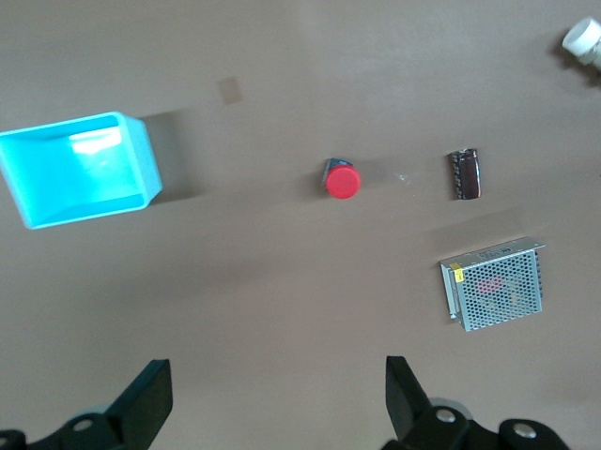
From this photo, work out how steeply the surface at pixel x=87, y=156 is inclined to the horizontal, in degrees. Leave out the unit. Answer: 1
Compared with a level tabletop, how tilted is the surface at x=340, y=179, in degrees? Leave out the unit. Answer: 4
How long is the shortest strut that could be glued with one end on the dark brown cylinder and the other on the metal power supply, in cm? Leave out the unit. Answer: 7.7
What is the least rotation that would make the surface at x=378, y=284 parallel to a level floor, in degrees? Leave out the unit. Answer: 0
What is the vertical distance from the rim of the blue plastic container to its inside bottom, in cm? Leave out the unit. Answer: 7.1
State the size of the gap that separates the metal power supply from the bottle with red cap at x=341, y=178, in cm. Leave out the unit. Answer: 17.8
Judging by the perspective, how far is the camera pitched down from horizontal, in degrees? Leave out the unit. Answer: 74
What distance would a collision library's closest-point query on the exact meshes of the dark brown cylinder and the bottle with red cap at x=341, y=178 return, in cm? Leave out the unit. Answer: 13.2
